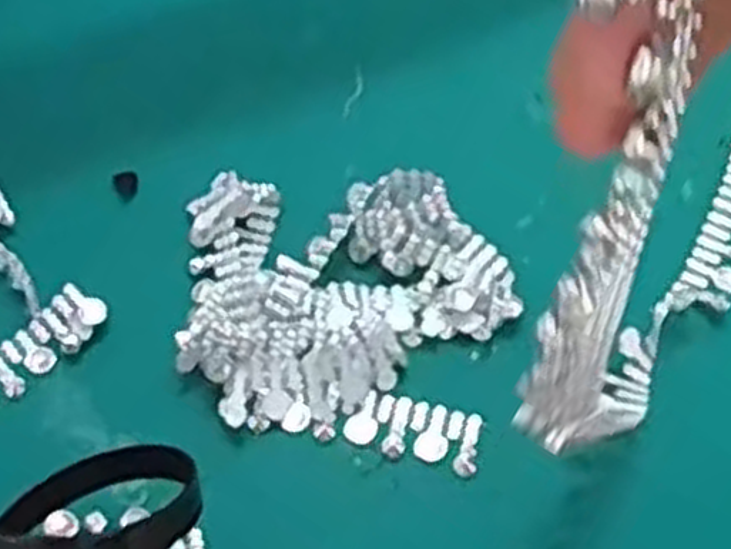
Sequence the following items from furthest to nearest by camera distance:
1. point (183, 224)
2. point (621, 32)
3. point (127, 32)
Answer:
point (127, 32) > point (183, 224) > point (621, 32)

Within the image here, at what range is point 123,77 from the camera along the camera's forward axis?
44.1cm

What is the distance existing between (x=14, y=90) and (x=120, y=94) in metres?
0.041

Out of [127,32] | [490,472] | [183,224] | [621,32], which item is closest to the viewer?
[621,32]

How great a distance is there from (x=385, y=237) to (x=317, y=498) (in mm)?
93

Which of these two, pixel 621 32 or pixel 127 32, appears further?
pixel 127 32

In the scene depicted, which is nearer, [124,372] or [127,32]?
[124,372]

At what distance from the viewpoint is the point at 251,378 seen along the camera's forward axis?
36.6cm

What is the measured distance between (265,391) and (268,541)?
0.048 m

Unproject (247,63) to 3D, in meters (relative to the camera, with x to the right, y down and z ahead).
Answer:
(-0.048, -0.086, 0.452)

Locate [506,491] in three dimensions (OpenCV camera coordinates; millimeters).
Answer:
(45, 69, 362)

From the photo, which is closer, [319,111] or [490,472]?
[490,472]

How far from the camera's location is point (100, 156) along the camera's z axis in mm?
421

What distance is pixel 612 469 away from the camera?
1.202ft

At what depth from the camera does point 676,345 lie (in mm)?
387

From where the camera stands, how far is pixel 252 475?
0.362m

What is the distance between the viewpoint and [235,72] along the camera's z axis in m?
0.451

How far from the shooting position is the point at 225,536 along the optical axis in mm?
351

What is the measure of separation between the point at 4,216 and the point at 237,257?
0.088 m

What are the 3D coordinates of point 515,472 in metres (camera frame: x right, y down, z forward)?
(0.048, 0.064, 0.364)

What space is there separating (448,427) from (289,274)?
2.99 inches

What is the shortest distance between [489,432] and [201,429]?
0.095 m

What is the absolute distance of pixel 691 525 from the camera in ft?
1.205
